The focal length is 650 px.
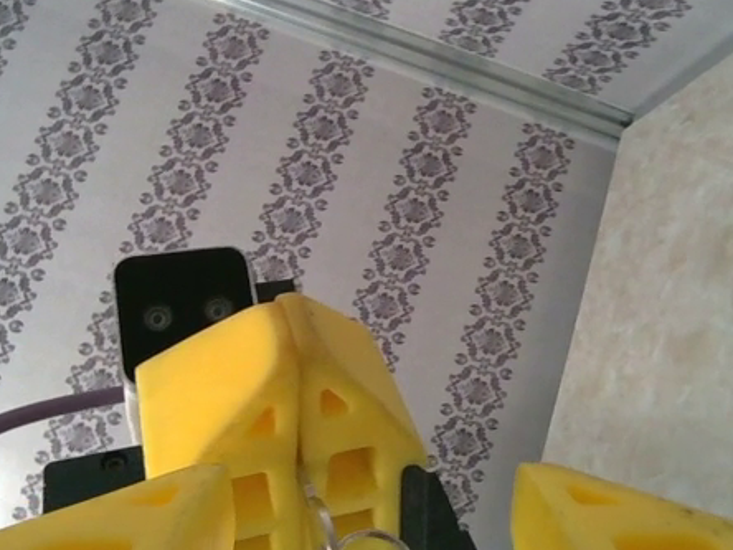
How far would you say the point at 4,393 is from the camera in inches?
27.71

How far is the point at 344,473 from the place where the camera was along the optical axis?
0.120 meters

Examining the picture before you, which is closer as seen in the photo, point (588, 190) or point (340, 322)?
point (340, 322)

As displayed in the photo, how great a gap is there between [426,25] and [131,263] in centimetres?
63.9

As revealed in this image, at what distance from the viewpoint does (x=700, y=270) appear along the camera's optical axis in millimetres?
504

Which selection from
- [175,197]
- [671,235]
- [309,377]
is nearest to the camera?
[309,377]

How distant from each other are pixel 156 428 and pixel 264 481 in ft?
0.071

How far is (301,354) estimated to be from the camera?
0.350 feet

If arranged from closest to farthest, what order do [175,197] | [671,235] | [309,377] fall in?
[309,377]
[671,235]
[175,197]

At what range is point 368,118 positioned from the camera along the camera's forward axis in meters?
0.788

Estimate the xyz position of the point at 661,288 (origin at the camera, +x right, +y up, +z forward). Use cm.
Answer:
(25.3, -1.1, 55.4)

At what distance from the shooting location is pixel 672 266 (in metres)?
0.548

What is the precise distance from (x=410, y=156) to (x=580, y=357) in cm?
30.7

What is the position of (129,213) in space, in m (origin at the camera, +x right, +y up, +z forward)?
(-0.271, 0.070, 0.742)

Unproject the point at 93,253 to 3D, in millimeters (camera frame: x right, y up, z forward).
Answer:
(-308, 24, 732)

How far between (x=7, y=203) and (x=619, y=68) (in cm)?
70.4

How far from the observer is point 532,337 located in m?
0.766

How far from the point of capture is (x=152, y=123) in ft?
2.487

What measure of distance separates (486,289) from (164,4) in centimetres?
52.2

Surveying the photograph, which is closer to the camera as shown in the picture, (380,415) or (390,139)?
(380,415)

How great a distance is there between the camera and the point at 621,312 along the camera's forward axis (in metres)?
0.613

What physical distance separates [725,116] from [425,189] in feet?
1.113

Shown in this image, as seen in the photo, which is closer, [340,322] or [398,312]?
[340,322]
